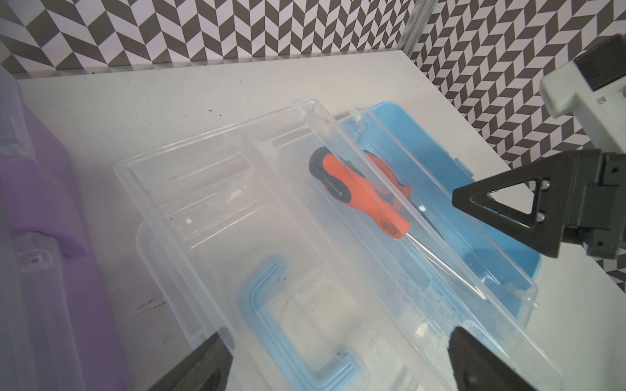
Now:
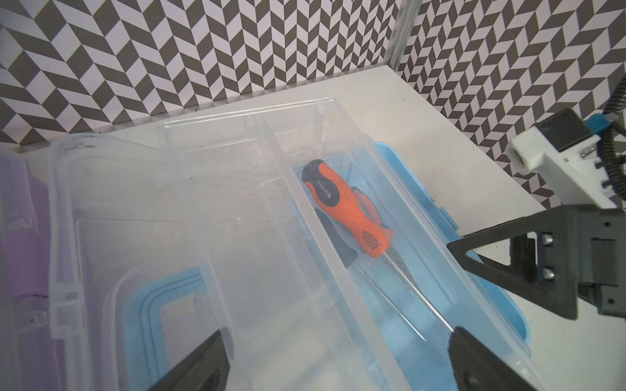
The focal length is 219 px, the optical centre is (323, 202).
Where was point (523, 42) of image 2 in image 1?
[538, 43]
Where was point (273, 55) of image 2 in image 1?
[291, 19]
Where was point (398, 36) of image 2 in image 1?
[415, 22]
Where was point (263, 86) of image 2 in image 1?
[277, 51]
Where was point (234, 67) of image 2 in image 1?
[249, 25]
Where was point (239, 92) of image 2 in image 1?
[251, 53]
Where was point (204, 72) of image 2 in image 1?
[218, 24]
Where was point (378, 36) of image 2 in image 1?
[396, 19]
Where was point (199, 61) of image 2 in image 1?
[214, 9]
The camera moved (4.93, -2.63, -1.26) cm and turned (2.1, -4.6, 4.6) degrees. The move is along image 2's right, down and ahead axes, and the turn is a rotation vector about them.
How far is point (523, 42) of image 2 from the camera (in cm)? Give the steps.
Same point in image 1: (538, 43)
Lens distortion: small, but non-square pixels can throw off triangulation
Estimated depth ≈ 41.7 cm
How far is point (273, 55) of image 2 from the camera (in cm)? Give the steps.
Same point in image 1: (291, 19)
Lens distortion: small, but non-square pixels can throw off triangulation
Estimated depth ≈ 43.1 cm
